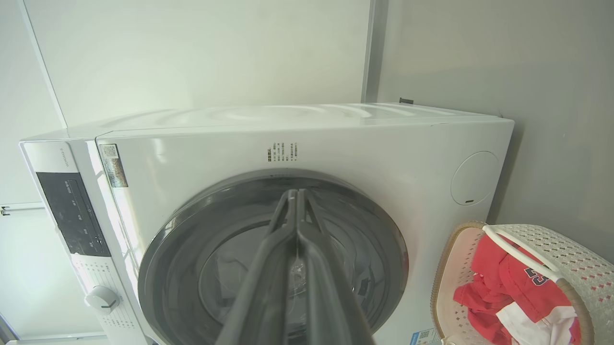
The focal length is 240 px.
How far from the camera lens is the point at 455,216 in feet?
1.54

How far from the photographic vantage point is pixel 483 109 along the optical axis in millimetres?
519

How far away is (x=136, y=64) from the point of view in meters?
0.78

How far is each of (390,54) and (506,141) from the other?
2.037ft

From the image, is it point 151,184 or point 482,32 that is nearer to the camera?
point 151,184

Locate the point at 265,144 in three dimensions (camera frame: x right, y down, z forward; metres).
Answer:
(-0.064, -0.073, 0.366)

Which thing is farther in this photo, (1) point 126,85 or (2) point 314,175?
(1) point 126,85

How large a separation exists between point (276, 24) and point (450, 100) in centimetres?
61.3

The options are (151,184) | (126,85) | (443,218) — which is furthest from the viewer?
(126,85)

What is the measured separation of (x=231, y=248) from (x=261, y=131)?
217mm

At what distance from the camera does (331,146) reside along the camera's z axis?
1.259ft

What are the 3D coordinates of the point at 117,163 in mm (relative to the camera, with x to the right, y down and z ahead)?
(-273, -40, 337)

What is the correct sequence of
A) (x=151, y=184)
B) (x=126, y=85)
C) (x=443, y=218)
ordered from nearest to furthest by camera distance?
1. (x=151, y=184)
2. (x=443, y=218)
3. (x=126, y=85)

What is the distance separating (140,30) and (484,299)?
1.17 m

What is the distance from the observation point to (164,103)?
84.4cm

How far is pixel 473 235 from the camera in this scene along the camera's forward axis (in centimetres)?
41.2

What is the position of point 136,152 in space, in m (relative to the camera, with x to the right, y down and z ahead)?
(-0.244, -0.056, 0.337)

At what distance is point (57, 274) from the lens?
3.271 feet

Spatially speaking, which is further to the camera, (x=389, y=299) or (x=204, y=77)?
(x=204, y=77)

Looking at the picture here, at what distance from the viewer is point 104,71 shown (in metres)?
0.77

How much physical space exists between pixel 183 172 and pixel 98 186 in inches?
5.69

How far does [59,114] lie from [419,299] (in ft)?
4.13

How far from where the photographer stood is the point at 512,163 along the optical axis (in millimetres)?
465
